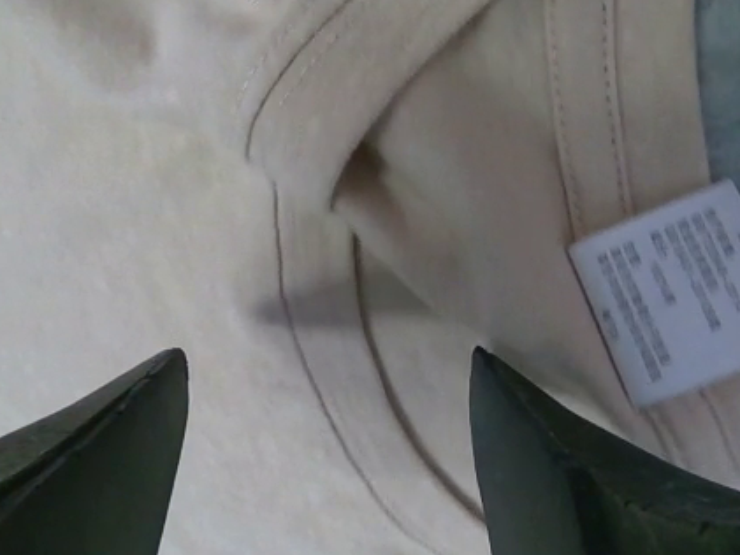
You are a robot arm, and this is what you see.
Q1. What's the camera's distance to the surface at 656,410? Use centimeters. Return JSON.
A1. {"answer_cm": 14.2}

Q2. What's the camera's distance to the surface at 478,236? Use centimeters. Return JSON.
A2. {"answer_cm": 13.7}

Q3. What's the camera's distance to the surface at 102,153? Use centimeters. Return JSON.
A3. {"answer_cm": 16.1}

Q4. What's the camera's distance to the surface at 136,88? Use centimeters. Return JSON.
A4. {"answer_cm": 15.1}

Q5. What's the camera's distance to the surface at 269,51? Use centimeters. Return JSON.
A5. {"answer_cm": 13.9}

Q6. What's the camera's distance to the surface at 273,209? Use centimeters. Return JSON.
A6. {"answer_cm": 15.4}

